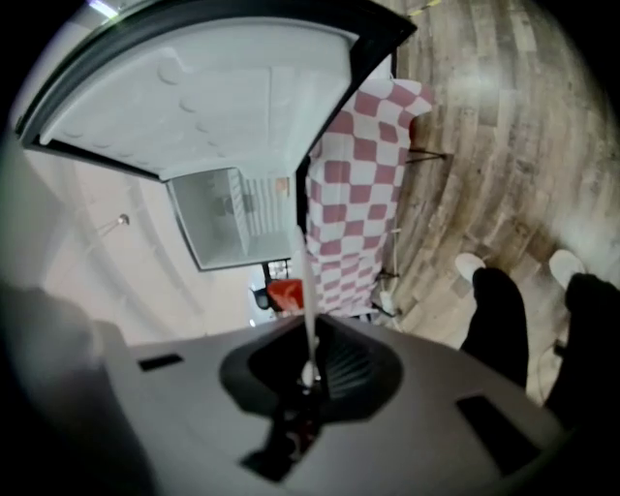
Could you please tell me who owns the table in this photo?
Can't tell from the photo

camera to the spot located at (285,293) distance pls
Tell me briefly.
Somewhere near 13.4 centimetres.

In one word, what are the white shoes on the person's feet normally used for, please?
Walking

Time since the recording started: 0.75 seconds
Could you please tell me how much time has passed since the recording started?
0.75 seconds have passed since the recording started.

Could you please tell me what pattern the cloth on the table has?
Pink and white checks

